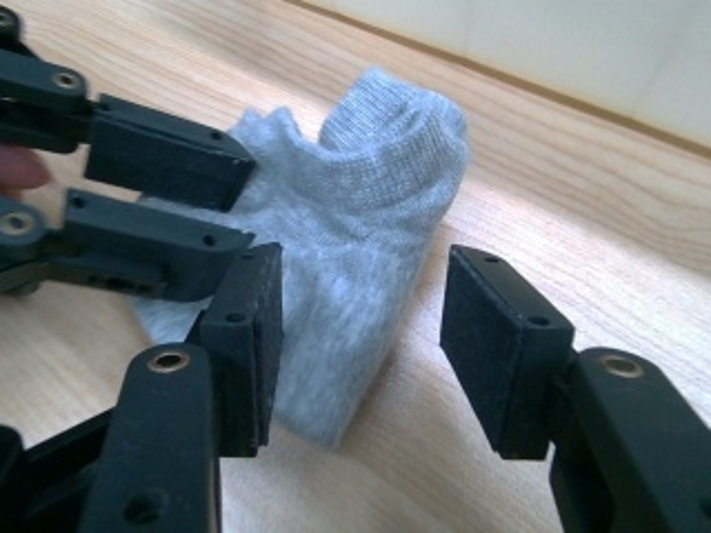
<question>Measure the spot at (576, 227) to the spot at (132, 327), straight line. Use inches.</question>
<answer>Straight line: 5.1 in.</answer>
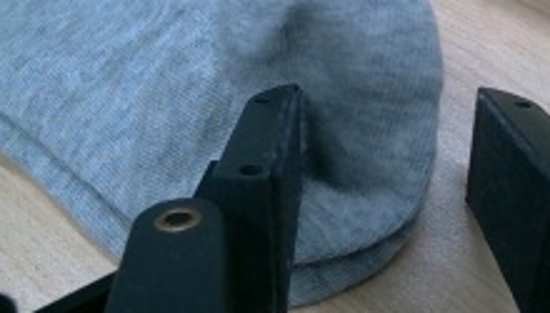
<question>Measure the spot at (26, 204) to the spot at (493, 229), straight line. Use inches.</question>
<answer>Straight line: 3.8 in.</answer>
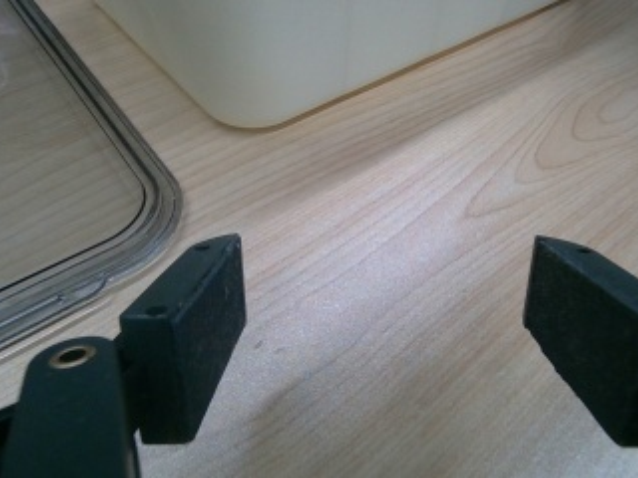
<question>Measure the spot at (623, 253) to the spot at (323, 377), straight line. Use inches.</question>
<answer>Straight line: 4.5 in.</answer>
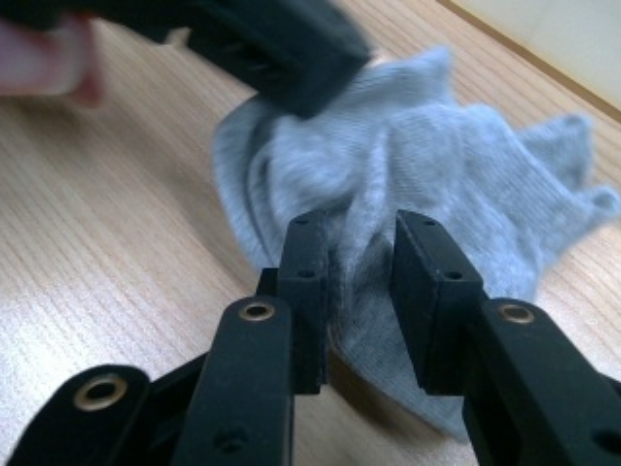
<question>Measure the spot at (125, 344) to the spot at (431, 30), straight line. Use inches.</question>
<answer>Straight line: 6.1 in.</answer>
